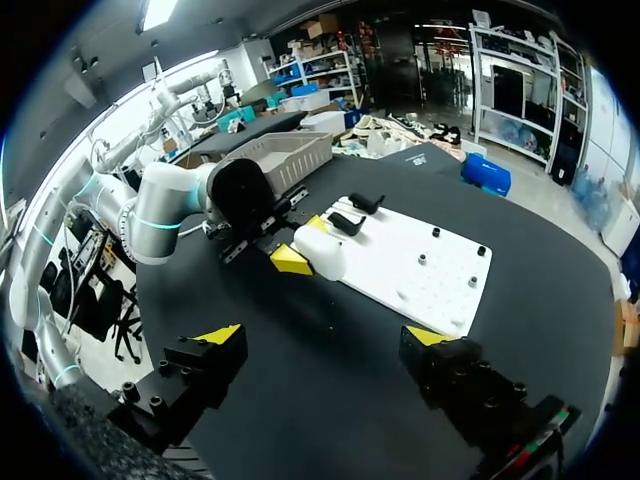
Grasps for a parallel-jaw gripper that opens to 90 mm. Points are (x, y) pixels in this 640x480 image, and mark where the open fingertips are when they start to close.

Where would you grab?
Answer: [[334, 237], [353, 219]]

